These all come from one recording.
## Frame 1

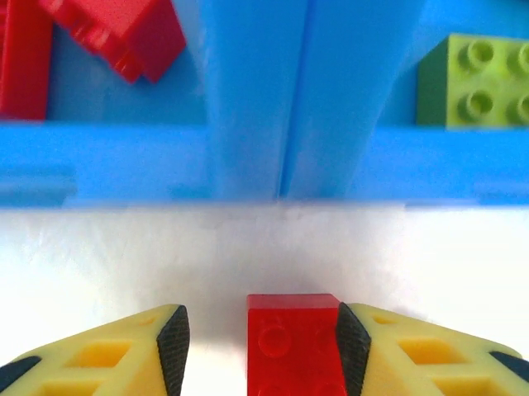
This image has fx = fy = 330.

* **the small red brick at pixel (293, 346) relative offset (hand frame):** right 0.9 cm / down 0.9 cm / back 0.2 cm
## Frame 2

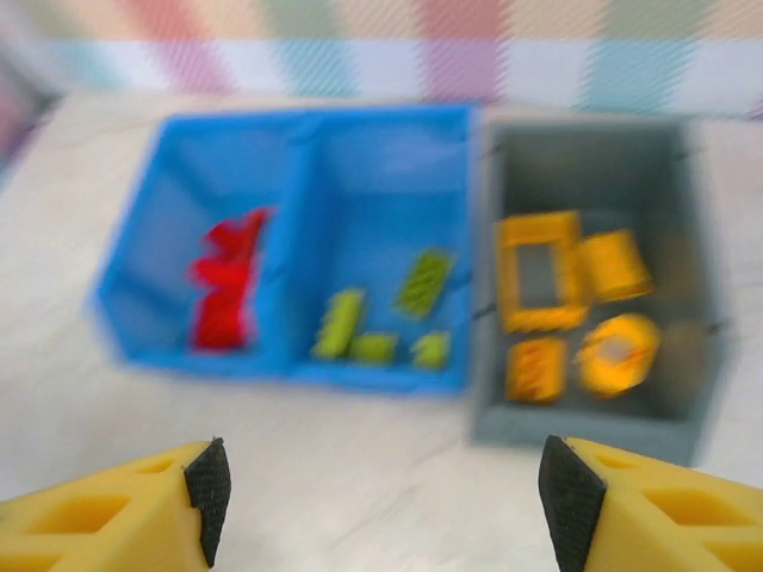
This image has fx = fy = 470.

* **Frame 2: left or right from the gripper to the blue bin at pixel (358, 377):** left
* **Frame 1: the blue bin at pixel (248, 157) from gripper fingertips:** 5.8 cm
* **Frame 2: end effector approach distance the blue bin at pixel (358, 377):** 23.2 cm
